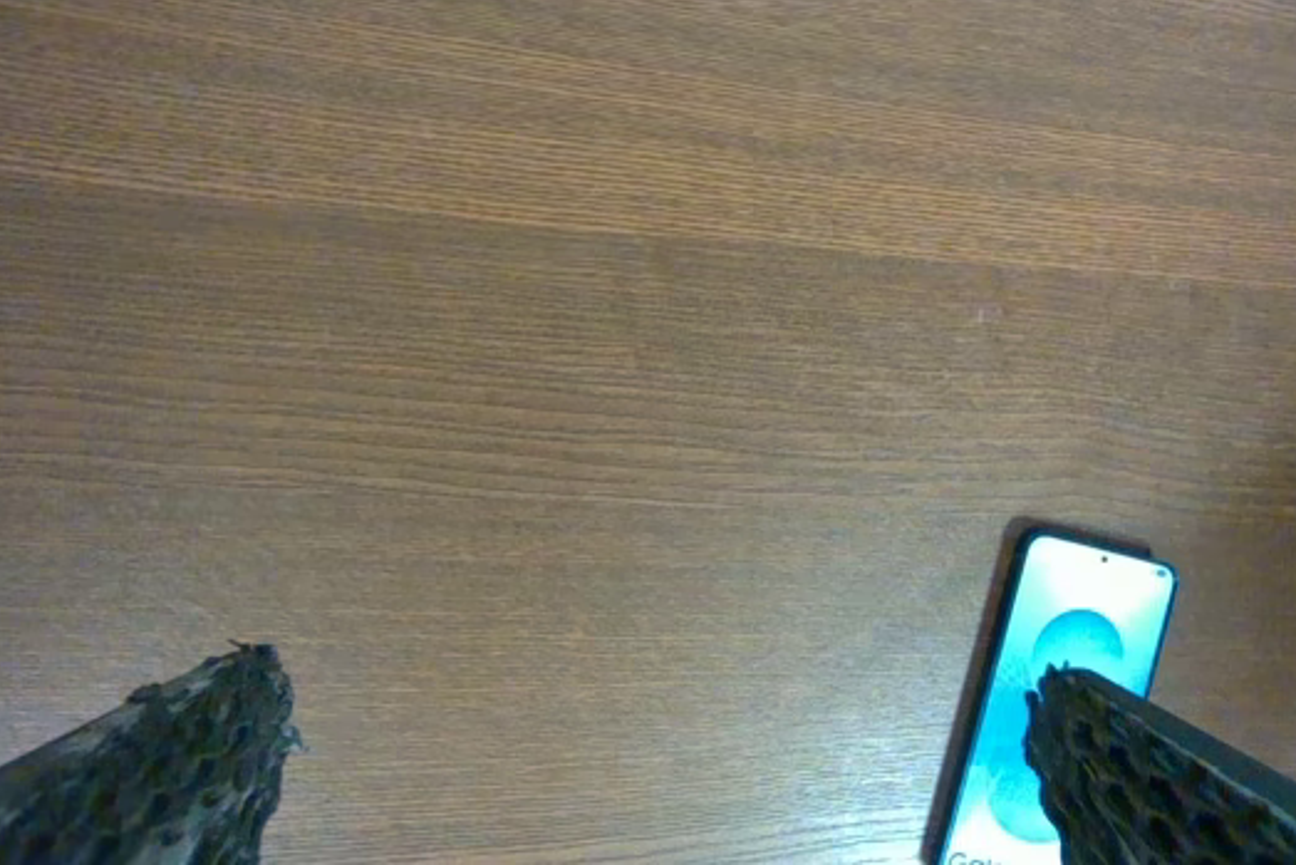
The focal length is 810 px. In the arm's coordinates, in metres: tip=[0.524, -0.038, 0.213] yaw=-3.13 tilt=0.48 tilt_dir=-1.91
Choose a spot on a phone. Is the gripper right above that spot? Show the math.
Phone: pixel (1089, 591)
Going straight down, the gripper lands at: (570, 503)
Offset right in the picture ≈ 0.221 m
Offset up in the picture ≈ -0.040 m
Picture right, in the arm's axes = (cos(yaw), sin(yaw)) = (cos(-3.13), sin(-3.13)) = (-1.000, -0.012)
Picture up, in the arm's axes = (-sin(yaw), cos(yaw)) = (0.012, -1.000)
Move = offset right * picture right + offset up * picture up = 0.221 * (-1.000, -0.012) + (-0.040) * (0.012, -1.000) = (-0.221, 0.037) m
New position = tip + move = (0.524, -0.038) + (-0.221, 0.037) = (0.303, -0.001) m
Distance to move = sqrt((-0.221)^2 + 0.037^2) = 0.224 m
Lined up (within 0.02 m)? 0.224 >= 0.02, so no
